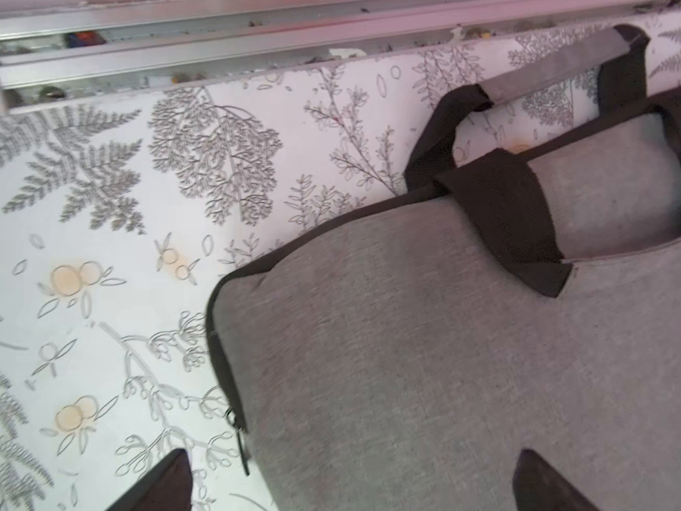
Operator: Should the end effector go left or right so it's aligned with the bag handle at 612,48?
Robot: right
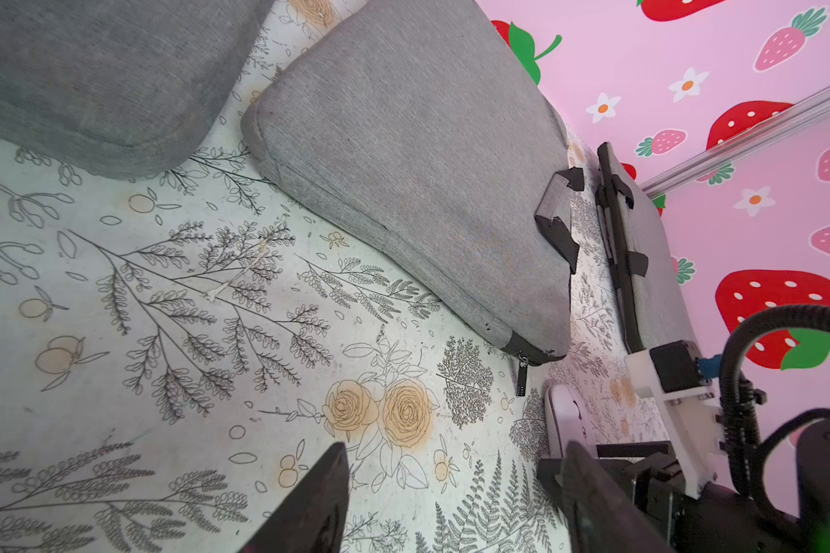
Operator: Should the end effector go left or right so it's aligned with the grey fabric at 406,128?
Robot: left
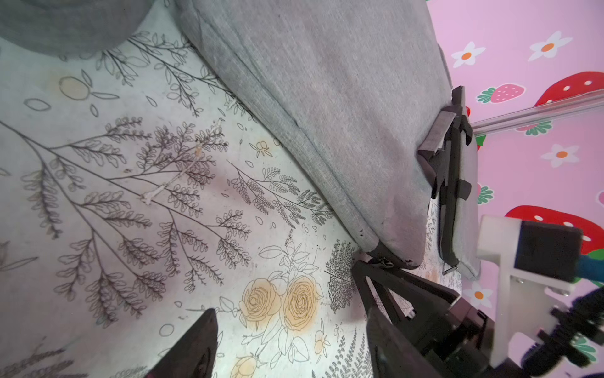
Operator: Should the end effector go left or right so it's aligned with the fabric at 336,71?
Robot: right
